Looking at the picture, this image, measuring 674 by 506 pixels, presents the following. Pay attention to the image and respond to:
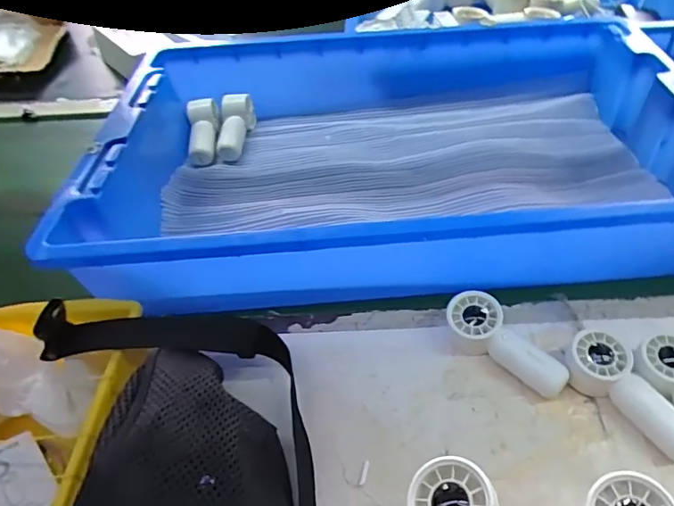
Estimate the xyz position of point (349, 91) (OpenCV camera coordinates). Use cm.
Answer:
(2.1, -22.6, 70.8)

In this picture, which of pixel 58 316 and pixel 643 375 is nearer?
pixel 643 375

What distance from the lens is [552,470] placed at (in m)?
0.347

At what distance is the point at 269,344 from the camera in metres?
0.412

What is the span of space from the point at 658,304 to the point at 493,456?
0.222m

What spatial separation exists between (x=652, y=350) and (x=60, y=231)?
19.76 inches

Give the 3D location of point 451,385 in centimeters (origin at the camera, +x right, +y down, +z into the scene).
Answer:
(9.6, 11.0, 40.3)

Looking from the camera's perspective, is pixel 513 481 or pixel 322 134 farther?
pixel 322 134

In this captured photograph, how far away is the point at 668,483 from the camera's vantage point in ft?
1.070

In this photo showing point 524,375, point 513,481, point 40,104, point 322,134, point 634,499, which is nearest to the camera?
point 634,499

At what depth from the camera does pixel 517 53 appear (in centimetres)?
66.4

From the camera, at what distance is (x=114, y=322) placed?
413mm

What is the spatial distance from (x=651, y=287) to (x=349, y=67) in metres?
0.478

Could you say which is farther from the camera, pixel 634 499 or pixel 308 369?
pixel 308 369

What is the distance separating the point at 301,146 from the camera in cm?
69.0

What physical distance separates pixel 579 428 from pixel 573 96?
505mm

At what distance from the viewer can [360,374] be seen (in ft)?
1.383

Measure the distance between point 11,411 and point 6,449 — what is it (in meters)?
0.028

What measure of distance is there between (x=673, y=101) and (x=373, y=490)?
1.636 ft

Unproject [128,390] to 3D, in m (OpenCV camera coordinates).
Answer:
(-0.128, 0.086, 0.328)

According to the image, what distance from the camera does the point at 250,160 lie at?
68.1cm

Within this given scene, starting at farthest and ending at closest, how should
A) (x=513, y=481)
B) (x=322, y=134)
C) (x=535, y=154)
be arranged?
(x=322, y=134), (x=535, y=154), (x=513, y=481)

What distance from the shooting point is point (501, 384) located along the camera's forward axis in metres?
0.395
